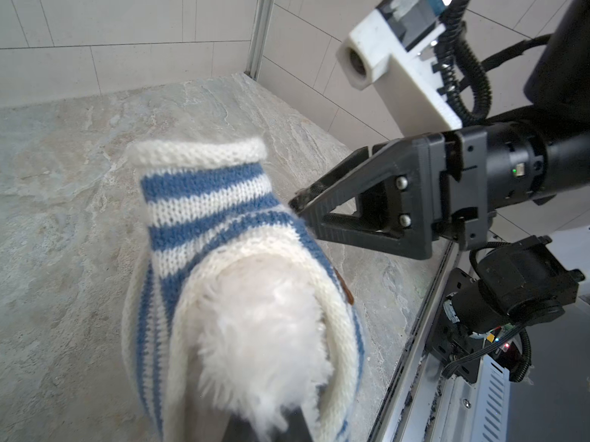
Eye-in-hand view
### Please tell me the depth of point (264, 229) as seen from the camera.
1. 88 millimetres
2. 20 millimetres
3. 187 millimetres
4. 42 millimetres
1.

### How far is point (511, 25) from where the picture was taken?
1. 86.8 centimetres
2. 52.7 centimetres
2.

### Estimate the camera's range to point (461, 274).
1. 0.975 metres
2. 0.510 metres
2.

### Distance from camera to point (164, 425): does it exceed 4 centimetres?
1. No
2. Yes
2.

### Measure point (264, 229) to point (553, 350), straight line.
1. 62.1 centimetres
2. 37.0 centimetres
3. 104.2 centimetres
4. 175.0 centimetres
1.

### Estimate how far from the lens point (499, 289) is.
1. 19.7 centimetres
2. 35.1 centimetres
2.

